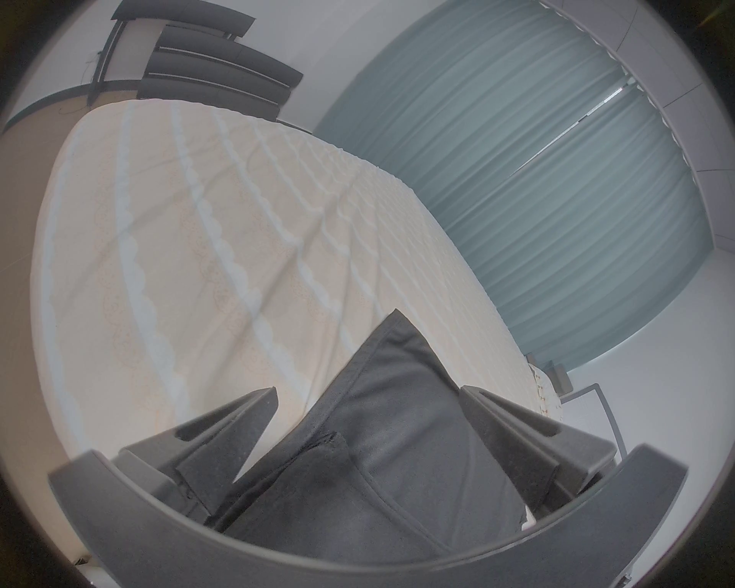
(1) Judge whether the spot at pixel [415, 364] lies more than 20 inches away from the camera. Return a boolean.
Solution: False
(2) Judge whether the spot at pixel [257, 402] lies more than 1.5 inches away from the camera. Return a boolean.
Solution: True
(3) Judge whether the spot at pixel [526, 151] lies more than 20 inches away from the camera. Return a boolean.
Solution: True
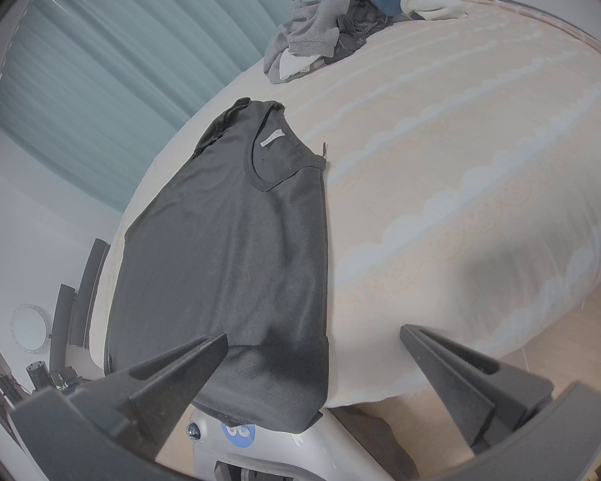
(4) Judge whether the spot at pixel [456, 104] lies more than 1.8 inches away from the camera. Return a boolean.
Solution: True
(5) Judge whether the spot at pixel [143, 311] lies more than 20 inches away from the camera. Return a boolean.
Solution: False
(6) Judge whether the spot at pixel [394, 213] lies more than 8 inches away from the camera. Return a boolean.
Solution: False
